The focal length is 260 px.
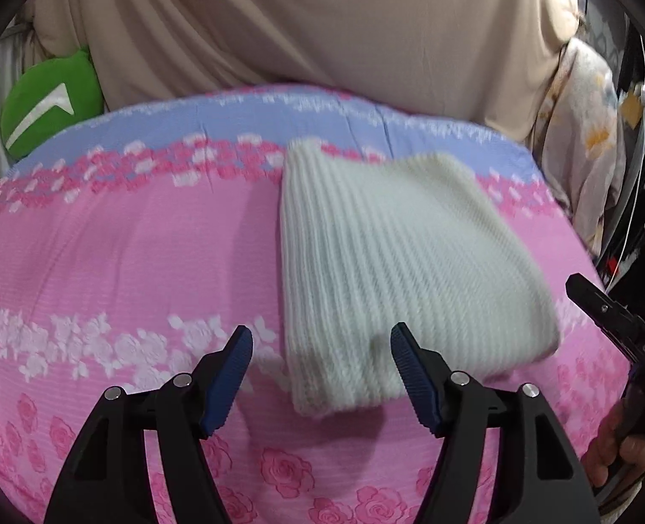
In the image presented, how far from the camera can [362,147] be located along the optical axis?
41.9 cm

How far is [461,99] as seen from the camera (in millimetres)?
540

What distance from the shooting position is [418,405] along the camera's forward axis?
7.8cm

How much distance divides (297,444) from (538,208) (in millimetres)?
652

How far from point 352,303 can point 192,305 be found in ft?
0.458

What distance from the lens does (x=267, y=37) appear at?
15.40 inches

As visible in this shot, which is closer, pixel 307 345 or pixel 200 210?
pixel 307 345

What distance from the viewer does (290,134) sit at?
40.2 cm

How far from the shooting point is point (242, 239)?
0.257 m

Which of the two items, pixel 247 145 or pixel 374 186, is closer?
pixel 374 186

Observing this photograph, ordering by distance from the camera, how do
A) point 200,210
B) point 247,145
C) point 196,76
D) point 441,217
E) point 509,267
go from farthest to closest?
point 196,76
point 247,145
point 200,210
point 441,217
point 509,267

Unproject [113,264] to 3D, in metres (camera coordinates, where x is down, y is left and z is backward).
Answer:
(0.003, 0.215, -0.206)

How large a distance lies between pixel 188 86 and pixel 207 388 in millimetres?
703

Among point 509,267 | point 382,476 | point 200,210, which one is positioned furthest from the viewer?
point 200,210

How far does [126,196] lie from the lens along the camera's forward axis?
0.266m

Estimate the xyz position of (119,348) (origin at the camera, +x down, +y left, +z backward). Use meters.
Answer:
(0.075, 0.173, -0.165)

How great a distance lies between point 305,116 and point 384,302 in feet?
1.371

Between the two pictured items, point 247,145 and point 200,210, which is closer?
point 200,210

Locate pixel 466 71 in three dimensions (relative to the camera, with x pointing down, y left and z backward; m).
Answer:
(-0.492, -0.374, -0.463)

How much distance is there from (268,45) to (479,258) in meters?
0.570

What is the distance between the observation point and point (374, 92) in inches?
21.03

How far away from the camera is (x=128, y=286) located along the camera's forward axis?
198mm

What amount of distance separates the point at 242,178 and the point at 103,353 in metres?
0.262
